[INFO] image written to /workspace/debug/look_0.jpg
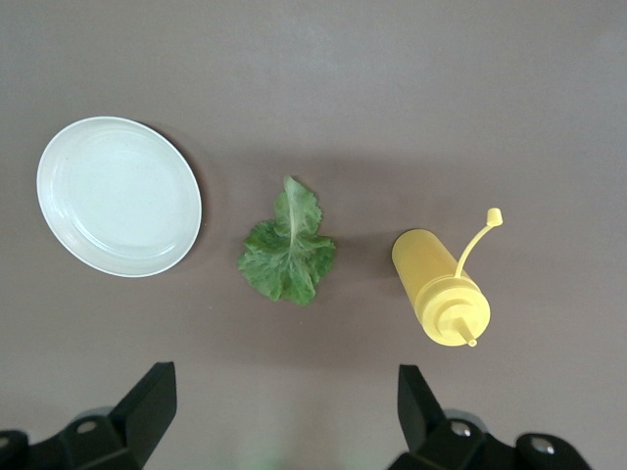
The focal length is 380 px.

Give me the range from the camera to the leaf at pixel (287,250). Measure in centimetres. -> approx. 47.4 cm
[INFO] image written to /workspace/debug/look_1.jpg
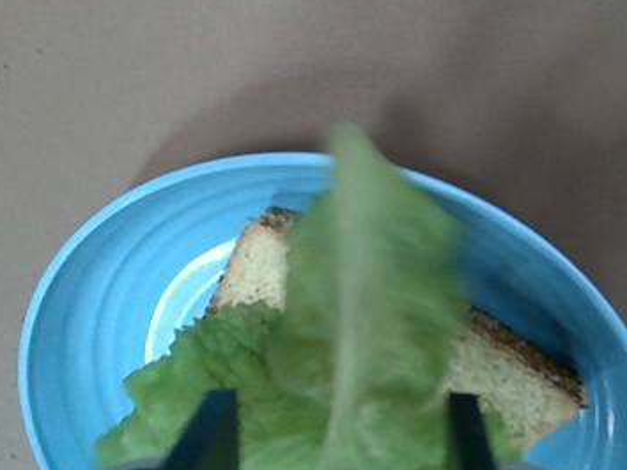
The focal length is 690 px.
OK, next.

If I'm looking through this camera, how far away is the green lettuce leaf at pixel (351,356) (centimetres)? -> approx. 15.5 cm
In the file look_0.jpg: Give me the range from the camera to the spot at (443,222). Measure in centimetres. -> approx. 47.7 cm
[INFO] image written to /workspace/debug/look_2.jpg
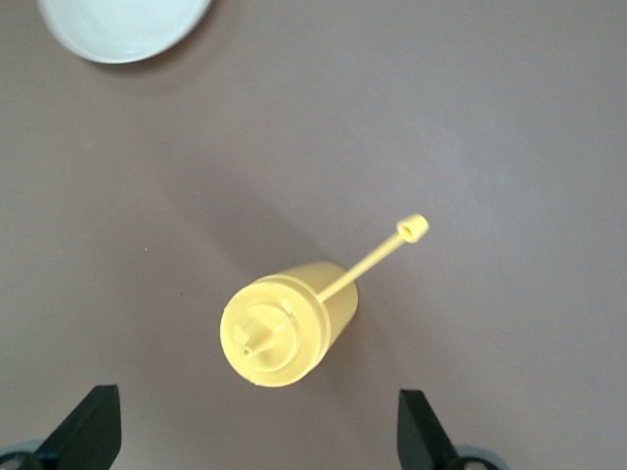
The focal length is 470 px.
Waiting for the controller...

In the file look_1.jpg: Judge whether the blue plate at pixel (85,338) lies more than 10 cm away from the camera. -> yes
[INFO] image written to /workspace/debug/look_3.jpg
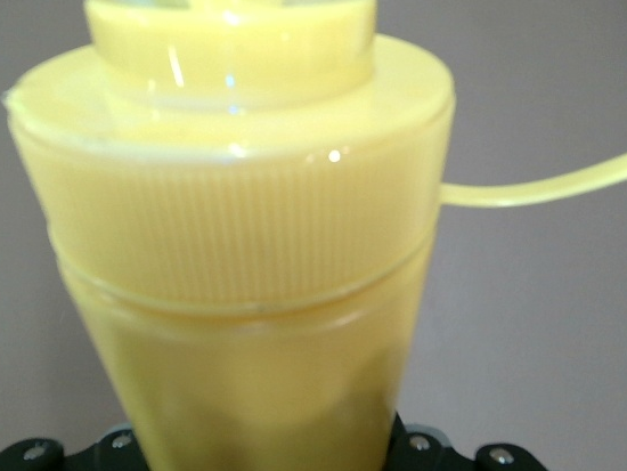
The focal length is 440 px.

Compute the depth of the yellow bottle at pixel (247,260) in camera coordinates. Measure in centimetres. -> approx. 6.4 cm
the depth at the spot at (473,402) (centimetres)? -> approx. 35.4 cm
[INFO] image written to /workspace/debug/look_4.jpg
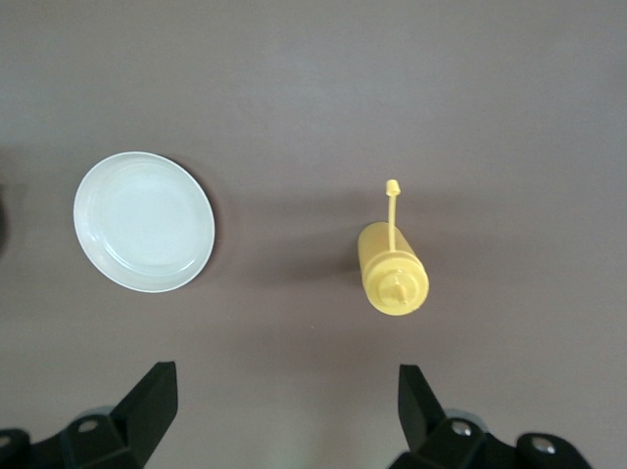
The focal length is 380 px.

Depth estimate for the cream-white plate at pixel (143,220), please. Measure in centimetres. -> approx. 53.5 cm
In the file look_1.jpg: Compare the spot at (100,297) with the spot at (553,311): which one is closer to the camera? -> the spot at (553,311)
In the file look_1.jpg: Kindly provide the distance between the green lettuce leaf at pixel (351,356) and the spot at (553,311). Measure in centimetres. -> approx. 6.4 cm
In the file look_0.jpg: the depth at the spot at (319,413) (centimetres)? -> approx. 58.4 cm
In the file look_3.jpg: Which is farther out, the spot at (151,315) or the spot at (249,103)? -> the spot at (249,103)
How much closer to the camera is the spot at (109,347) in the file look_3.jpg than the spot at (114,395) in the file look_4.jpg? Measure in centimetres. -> 54.9 cm
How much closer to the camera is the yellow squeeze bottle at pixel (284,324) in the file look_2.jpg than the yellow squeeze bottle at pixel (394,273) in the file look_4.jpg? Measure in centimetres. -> 10.3 cm
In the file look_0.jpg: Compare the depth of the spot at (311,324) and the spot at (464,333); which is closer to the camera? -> the spot at (464,333)
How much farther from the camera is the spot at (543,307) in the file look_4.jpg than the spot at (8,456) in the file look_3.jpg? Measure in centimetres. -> 43.1 cm
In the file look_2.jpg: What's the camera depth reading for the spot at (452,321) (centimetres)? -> approx. 40.5 cm
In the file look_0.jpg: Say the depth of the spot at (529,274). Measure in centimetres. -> approx. 49.8 cm
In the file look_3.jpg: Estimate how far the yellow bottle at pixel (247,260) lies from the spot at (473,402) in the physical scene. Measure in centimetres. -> approx. 34.8 cm
